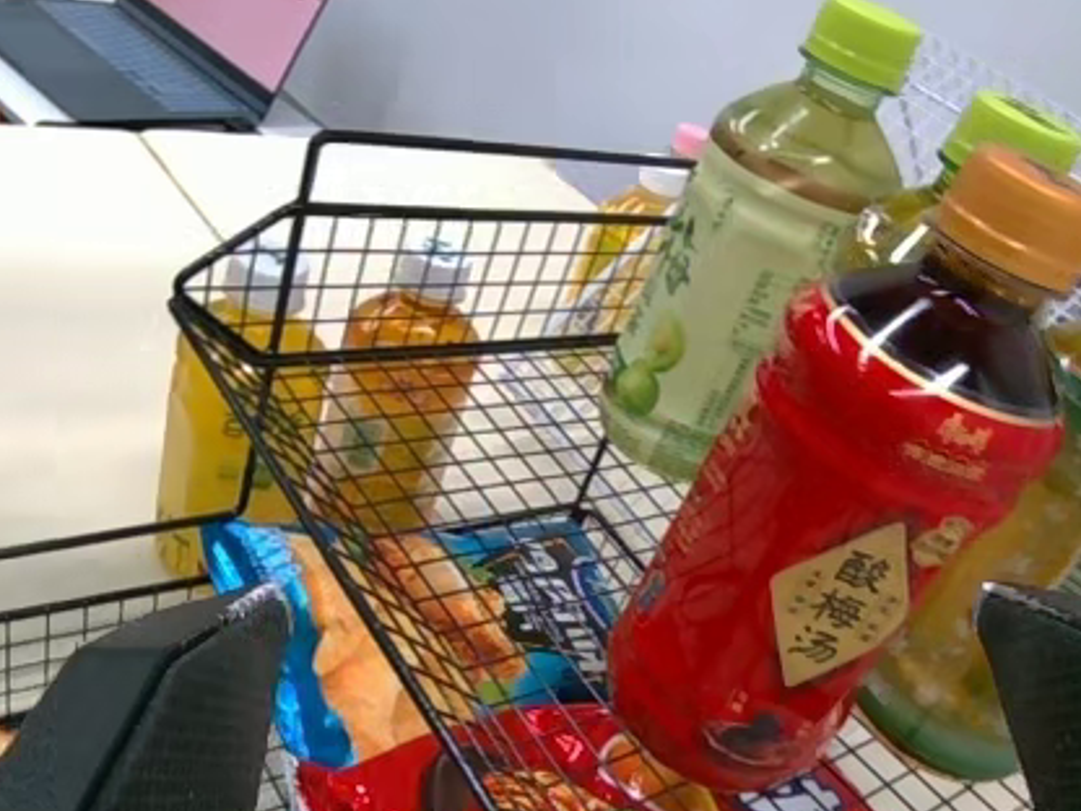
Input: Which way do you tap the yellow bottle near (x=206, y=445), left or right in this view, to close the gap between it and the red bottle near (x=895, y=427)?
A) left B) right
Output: B
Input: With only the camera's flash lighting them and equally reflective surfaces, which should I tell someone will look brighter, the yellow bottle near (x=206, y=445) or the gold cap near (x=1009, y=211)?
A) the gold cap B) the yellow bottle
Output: A
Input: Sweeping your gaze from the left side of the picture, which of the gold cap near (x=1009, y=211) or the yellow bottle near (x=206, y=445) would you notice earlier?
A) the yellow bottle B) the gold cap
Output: A
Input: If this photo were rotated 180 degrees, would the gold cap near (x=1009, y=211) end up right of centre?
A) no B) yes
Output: A
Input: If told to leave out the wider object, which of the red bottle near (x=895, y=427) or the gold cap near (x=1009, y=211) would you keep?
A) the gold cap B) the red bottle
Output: A
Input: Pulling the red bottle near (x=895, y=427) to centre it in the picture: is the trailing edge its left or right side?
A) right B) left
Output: A
